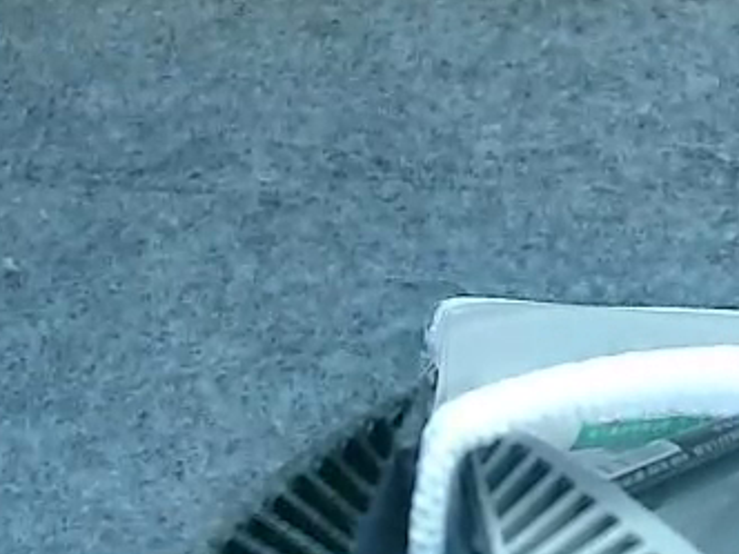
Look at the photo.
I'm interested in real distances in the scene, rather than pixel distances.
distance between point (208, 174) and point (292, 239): 0.04 meters.
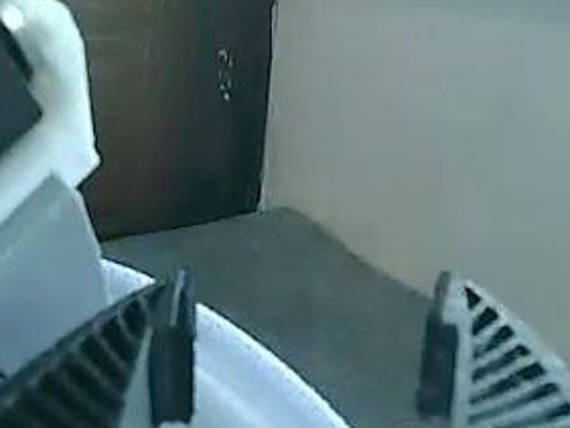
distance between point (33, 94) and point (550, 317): 0.51 meters.
